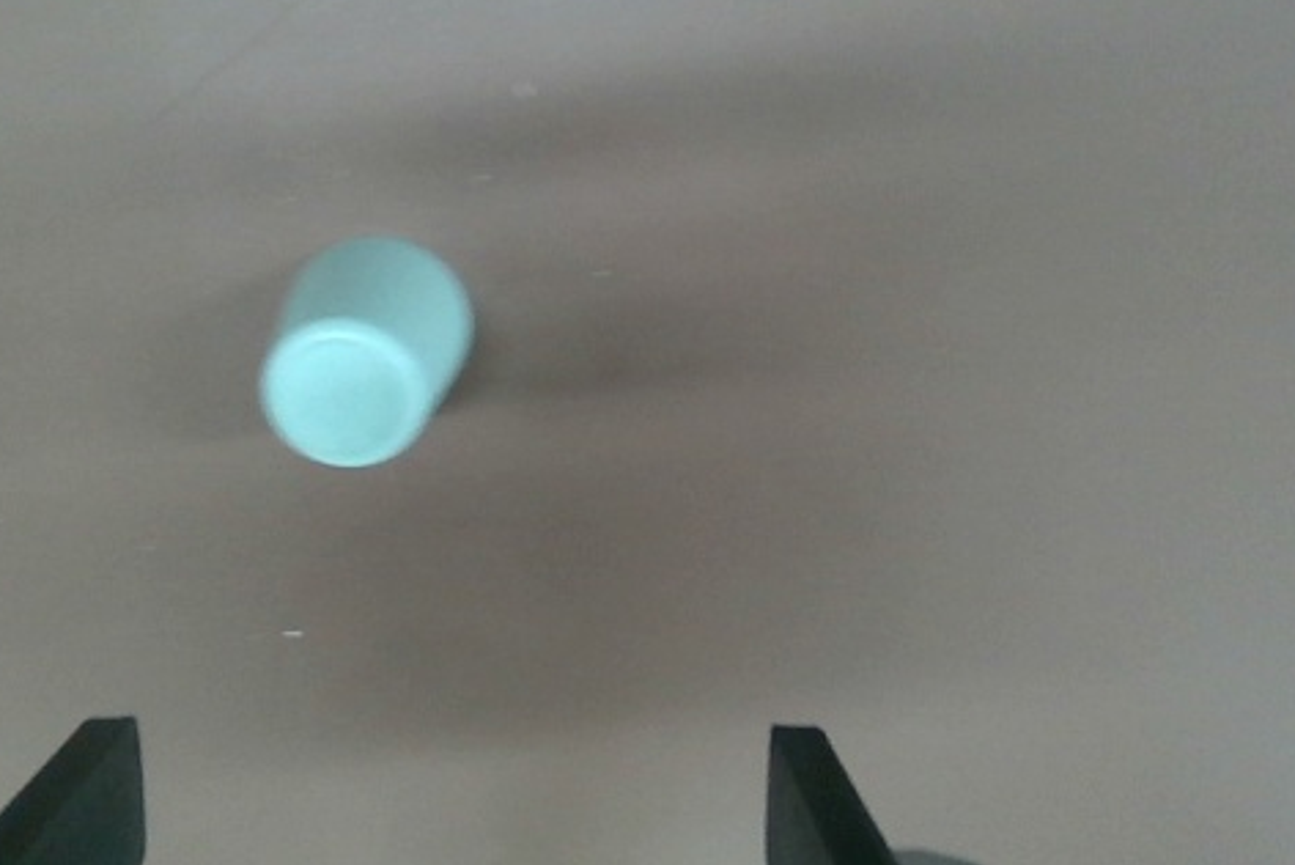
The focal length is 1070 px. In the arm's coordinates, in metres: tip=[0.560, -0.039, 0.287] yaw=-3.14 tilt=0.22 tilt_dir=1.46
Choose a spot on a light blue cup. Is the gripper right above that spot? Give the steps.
Light blue cup: at (374, 333)
Spot straight below the gripper: (520, 278)
Offset right in the picture ≈ -0.047 m
Offset up in the picture ≈ 0.002 m
Picture right, in the arm's axes = (cos(yaw), sin(yaw)) = (cos(-3.14), sin(-3.14)) = (-1.000, -0.002)
Picture up, in the arm's axes = (-sin(yaw), cos(yaw)) = (0.002, -1.000)
Move = offset right × picture right + offset up × picture up = -0.047 × (-1.000, -0.002) + 0.002 × (0.002, -1.000) = (0.047, -0.002) m
New position = tip + move = (0.560, -0.039) + (0.047, -0.002) = (0.607, -0.041) m
Distance to move = √(0.047² + (-0.002)²) = 0.047 m
Lined up (within 0.02 m)? 0.047 ≥ 0.02, so no
